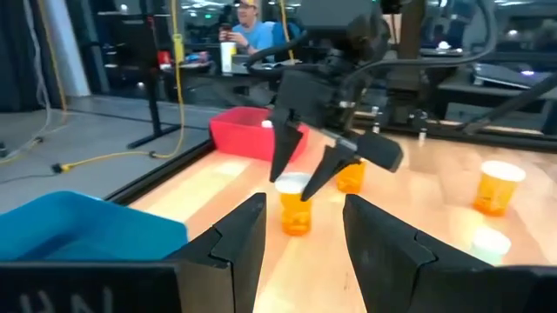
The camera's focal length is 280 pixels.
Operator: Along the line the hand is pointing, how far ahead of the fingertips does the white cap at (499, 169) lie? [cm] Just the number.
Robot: 26.4
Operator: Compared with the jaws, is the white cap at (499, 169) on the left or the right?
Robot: right
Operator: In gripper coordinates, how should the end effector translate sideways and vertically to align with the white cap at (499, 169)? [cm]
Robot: 29.4 to the right, then 9.1 down
